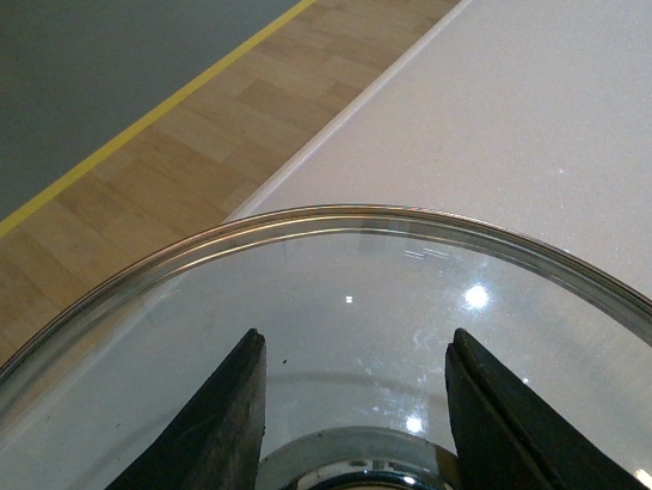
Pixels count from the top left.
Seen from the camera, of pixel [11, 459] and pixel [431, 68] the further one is pixel [431, 68].
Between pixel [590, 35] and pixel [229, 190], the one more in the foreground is pixel [590, 35].
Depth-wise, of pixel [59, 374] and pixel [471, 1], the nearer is pixel [59, 374].
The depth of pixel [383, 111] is 30.3cm.
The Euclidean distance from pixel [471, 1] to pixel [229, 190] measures 108.4cm.
